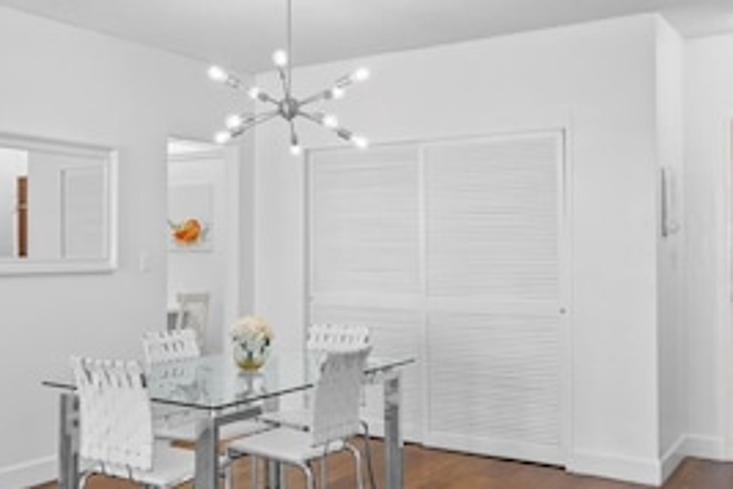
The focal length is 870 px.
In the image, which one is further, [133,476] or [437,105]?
[437,105]

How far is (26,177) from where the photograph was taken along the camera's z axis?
4.56 m

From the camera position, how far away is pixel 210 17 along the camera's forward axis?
4852 mm

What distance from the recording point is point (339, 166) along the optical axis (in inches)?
245

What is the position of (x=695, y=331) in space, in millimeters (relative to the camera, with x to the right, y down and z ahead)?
(2012, 534, 5793)

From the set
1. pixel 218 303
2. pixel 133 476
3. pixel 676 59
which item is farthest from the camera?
pixel 218 303

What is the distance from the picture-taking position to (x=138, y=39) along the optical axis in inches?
208

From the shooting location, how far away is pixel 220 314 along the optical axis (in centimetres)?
710

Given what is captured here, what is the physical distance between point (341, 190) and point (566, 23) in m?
1.87

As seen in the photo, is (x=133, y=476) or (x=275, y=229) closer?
(x=133, y=476)

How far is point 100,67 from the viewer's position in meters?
5.07

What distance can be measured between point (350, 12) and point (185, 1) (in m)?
0.93

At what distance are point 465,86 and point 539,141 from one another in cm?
61

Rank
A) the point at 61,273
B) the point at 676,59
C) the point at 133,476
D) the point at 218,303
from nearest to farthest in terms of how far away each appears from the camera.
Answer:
the point at 133,476, the point at 61,273, the point at 676,59, the point at 218,303

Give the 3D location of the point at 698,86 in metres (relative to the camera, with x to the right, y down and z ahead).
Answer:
(2.04, -0.99, 5.79)

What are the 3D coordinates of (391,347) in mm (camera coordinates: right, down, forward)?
(140, 695, 6024)

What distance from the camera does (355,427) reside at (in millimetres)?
3951

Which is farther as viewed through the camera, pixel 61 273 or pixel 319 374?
pixel 61 273

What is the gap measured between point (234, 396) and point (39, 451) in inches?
77.8

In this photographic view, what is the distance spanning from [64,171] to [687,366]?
400 centimetres

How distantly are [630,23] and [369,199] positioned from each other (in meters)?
1.97

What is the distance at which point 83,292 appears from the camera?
4.94 metres

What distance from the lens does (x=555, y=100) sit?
5420mm
